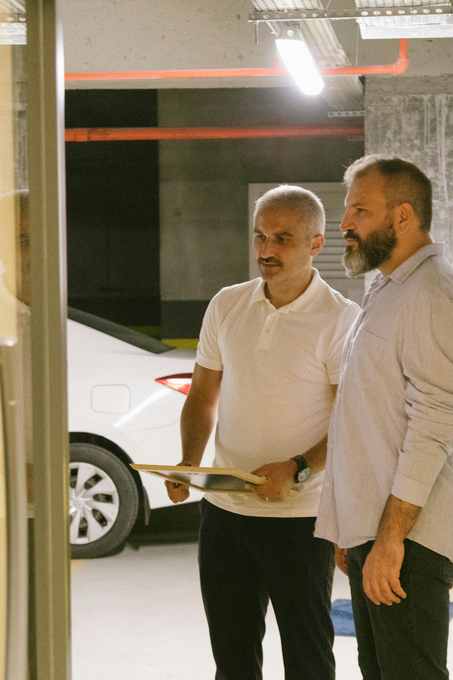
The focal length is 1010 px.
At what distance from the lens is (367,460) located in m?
2.37

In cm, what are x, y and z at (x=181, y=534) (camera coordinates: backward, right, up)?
(-660, -30, -127)

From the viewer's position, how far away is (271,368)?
2.87m

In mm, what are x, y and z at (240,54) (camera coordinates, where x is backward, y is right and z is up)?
(-6020, 84, 1653)

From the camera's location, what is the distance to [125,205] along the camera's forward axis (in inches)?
433

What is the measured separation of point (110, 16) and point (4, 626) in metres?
4.94

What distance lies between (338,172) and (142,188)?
2.13 metres

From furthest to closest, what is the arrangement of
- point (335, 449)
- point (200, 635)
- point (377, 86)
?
point (377, 86) > point (200, 635) > point (335, 449)

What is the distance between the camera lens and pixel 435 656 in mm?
2309

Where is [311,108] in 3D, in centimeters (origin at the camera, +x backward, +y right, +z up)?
(-990, 82, 221)

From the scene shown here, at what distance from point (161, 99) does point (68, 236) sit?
5.86 feet

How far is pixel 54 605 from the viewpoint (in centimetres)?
206

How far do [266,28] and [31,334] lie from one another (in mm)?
4386

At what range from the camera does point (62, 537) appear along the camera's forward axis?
2.07m

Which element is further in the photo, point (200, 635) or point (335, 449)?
point (200, 635)

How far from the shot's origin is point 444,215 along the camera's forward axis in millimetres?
5487

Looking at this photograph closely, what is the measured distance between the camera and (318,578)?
2.81 metres

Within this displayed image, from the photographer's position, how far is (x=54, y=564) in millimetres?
2054

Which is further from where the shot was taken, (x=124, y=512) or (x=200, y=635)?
(x=124, y=512)

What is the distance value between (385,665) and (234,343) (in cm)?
104

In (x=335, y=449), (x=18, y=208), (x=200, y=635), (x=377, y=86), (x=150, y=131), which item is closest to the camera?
(x=18, y=208)

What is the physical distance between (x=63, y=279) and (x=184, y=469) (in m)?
0.71
